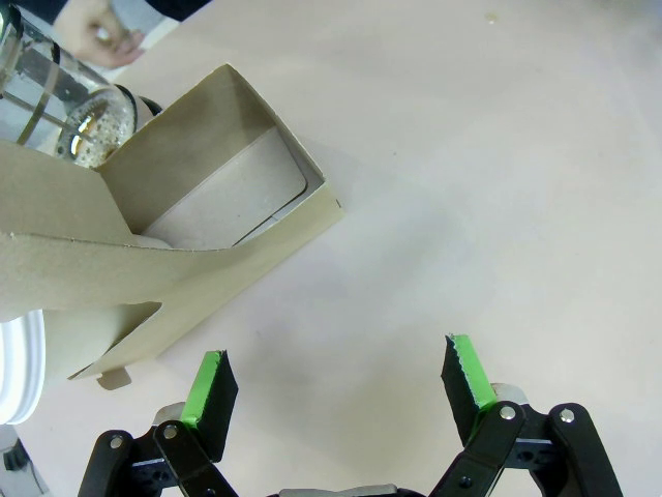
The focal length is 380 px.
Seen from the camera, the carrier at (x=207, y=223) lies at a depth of 26.3 cm.
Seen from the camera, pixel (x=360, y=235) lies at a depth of 24.6 cm.
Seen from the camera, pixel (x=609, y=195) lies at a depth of 22.0 cm.
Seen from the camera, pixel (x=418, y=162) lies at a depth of 24.4 cm.
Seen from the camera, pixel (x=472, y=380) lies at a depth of 11.2 cm.
